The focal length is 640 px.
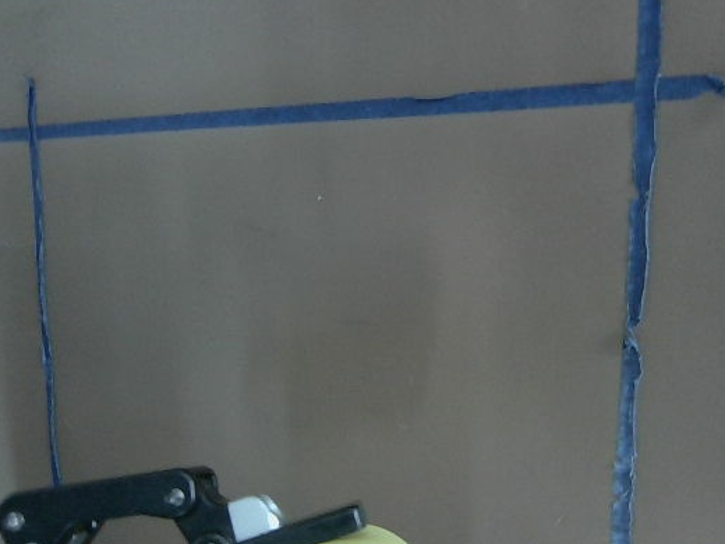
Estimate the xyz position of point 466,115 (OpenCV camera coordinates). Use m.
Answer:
(0.051, -0.077, 0.316)

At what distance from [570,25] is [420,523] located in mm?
263

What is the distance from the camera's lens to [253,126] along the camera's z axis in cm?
37.6

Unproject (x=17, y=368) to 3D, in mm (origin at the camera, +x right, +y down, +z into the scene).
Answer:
(-264, 74, 500)

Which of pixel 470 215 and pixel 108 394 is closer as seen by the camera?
pixel 470 215

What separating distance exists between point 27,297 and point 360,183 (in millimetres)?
291

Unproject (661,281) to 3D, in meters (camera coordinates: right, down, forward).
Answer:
(0.132, 0.004, 0.281)

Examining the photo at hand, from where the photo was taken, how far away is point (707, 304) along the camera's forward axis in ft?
0.898

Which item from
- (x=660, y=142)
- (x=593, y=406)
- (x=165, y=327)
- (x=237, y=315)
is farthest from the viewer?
(x=165, y=327)

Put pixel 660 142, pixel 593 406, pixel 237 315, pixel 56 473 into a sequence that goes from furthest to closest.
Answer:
pixel 56 473, pixel 237 315, pixel 593 406, pixel 660 142

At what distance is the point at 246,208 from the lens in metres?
0.384

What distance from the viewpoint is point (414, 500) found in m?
0.350

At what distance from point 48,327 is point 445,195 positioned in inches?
12.65

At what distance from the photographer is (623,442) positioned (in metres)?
0.295

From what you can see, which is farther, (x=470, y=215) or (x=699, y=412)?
(x=470, y=215)

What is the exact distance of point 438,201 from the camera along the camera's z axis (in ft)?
1.072

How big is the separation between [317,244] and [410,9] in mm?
132

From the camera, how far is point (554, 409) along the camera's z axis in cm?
30.9

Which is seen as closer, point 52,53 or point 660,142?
point 660,142

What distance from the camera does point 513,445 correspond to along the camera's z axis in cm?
32.0

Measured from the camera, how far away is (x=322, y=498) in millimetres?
379

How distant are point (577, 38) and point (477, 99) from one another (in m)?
0.052

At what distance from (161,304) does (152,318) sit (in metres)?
0.013
